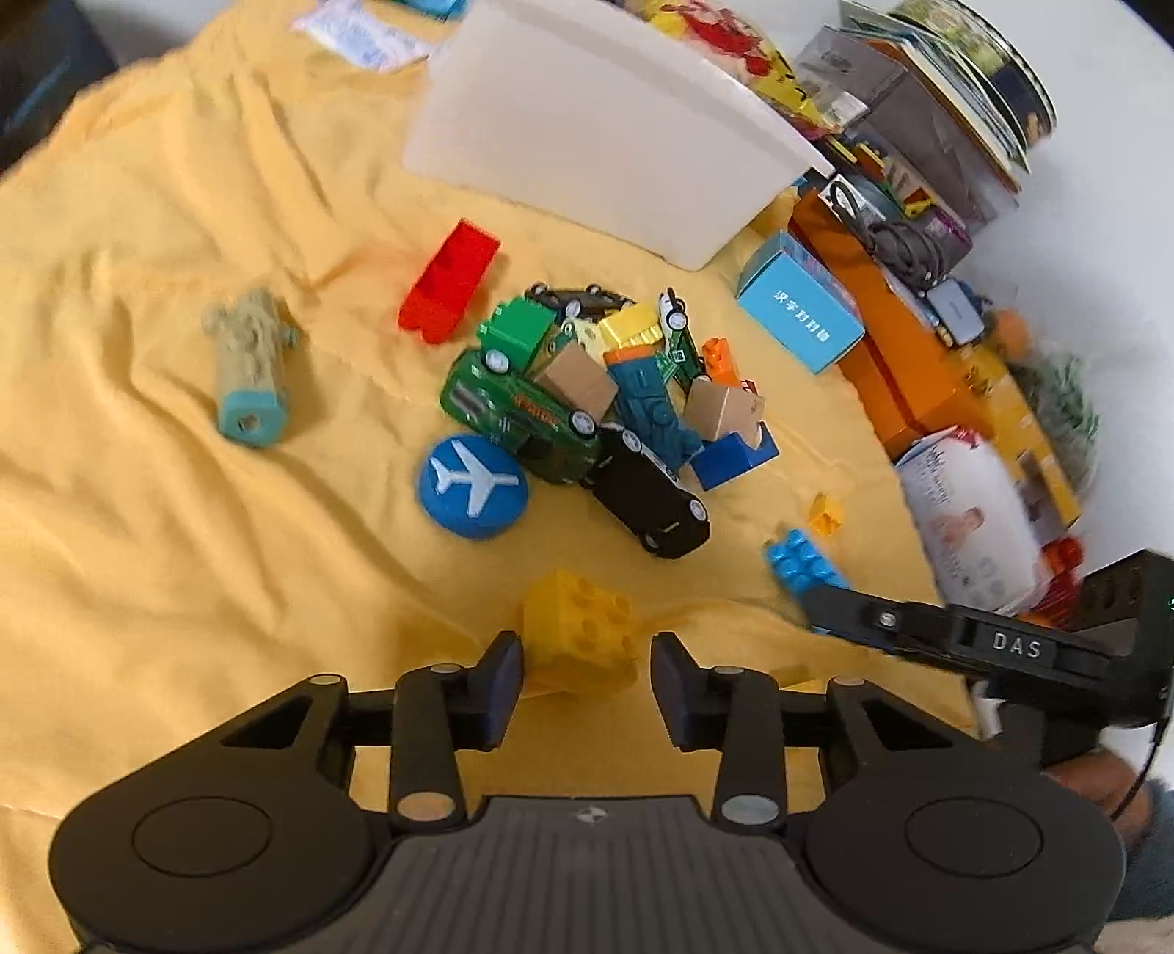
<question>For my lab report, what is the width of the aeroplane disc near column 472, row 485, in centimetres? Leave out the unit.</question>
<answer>3.7</answer>
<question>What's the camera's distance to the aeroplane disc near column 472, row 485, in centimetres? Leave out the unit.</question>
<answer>17.8</answer>
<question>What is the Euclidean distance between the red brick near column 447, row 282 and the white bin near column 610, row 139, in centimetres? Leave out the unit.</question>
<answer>15.5</answer>
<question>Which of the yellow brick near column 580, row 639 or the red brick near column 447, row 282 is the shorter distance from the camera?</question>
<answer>yellow brick</answer>
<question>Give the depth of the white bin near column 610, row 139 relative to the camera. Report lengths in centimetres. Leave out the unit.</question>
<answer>25.9</answer>
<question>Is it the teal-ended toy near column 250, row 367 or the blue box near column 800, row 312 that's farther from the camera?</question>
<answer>blue box</answer>
